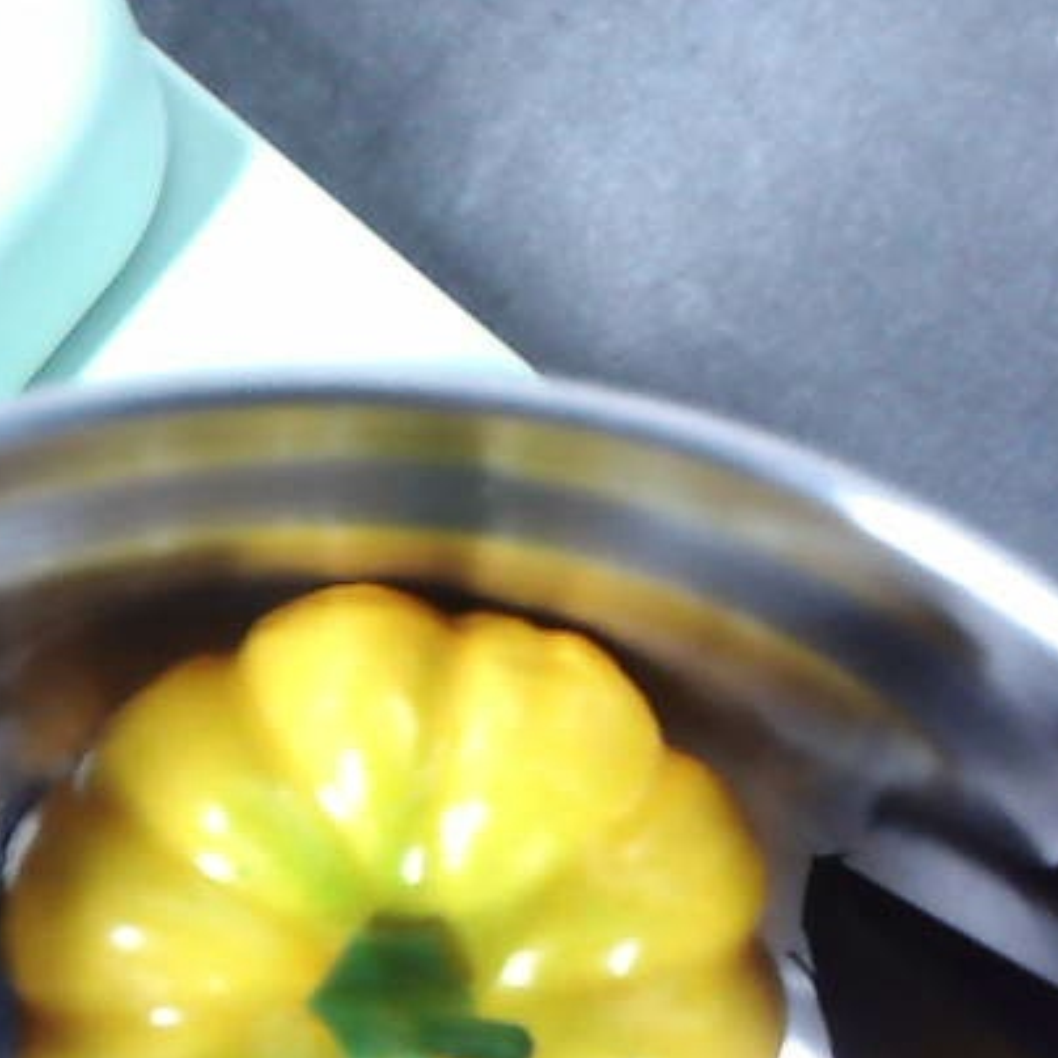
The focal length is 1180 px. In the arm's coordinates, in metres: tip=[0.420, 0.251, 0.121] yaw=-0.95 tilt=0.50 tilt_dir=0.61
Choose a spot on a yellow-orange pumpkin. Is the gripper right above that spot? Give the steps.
Yellow-orange pumpkin: at (391, 912)
Going straight down, the gripper lands at: (407, 902)
Gap right in the picture ≈ -0.002 m
Gap up in the picture ≈ 0.002 m
Picture right, in the arm's axes = (cos(yaw), sin(yaw)) = (cos(-0.95), sin(-0.95)) = (0.582, -0.813)
Picture up, in the arm's axes = (-sin(yaw), cos(yaw)) = (0.813, 0.582)
Move = gap right × picture right + gap up × picture up = -0.002 × (0.582, -0.813) + 0.002 × (0.813, 0.582) = (0.000, 0.003) m
New position = tip + move = (0.420, 0.251) + (0.000, 0.003) = (0.420, 0.254) m
Length of the move = √(0.000² + 0.003²) = 0.003 m
Lined up (within 0.02 m)? 0.003 < 0.02, so yes
